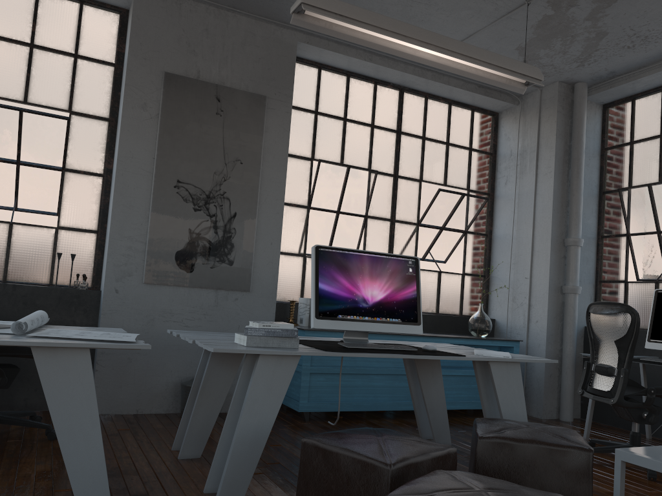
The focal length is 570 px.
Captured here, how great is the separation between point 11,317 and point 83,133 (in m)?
1.49

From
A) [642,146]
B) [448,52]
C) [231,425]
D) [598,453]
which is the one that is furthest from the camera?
[642,146]

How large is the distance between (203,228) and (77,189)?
39.6 inches

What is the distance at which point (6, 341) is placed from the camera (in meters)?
2.14

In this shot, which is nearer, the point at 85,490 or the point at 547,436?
the point at 85,490

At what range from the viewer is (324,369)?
14.8ft

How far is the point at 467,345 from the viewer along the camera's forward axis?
211 inches

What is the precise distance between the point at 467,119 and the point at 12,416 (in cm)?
500

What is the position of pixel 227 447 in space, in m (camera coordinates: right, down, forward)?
(-0.49, 0.87, 2.72)

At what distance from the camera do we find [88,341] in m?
2.33

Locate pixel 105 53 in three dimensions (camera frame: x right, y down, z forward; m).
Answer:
(-1.79, -1.67, 4.56)

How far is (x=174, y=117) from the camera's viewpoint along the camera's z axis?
445cm

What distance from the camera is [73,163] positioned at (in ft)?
14.6

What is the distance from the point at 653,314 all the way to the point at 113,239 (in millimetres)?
4177

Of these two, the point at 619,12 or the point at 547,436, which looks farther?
the point at 619,12

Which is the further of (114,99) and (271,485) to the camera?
(114,99)

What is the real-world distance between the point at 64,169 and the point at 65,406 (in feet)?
8.76

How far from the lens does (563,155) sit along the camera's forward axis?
5.60 meters

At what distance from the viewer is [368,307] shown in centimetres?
331

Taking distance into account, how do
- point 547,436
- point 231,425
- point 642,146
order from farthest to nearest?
point 642,146 > point 231,425 > point 547,436

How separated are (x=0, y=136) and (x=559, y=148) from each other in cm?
483

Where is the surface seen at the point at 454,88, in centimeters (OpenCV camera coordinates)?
(123, -176, 573)

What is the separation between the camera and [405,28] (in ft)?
11.6
